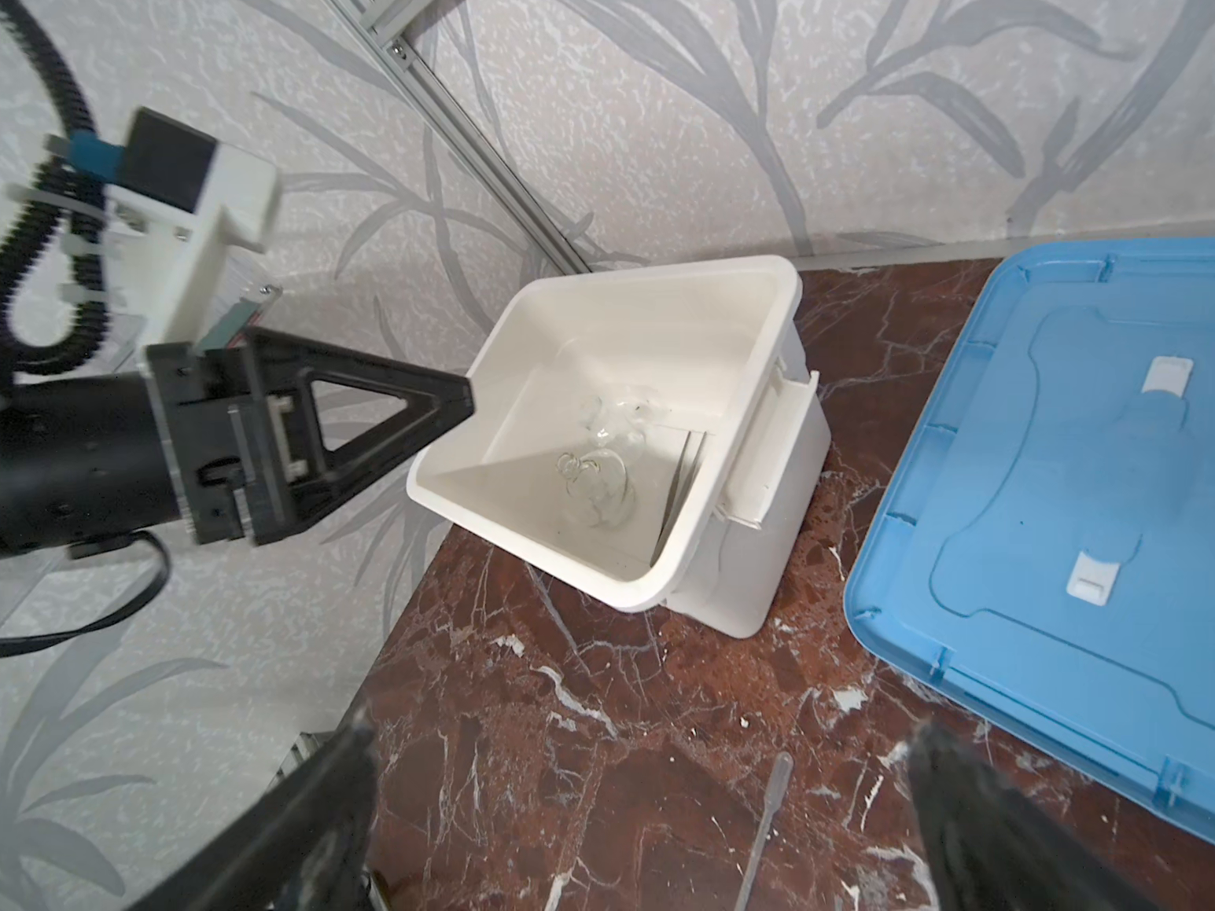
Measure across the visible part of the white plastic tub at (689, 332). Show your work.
Physical span ~ 23.6 cm
Opposite edges: (572, 586), (692, 263)
Apparent span = sqrt((692 - 572)**2 + (586 - 263)**2) = 345 px
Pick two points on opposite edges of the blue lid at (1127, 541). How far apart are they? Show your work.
Physical span ~ 34.5 cm
Opposite edges: (1127, 241), (1127, 795)
Apparent span = 795 - 241 = 554 px
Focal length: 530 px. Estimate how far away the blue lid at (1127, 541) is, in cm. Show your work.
Distance from the camera = focal length * physical span / apparent span = 530 * 34.5 / 554 = 33.0 cm
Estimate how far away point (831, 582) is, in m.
0.407
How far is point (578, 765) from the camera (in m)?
0.452
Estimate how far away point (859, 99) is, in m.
0.450
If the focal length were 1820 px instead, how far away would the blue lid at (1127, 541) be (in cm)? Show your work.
Distance from the camera = focal length * physical span / apparent span = 1820 * 34.5 / 554 = 113.3 cm
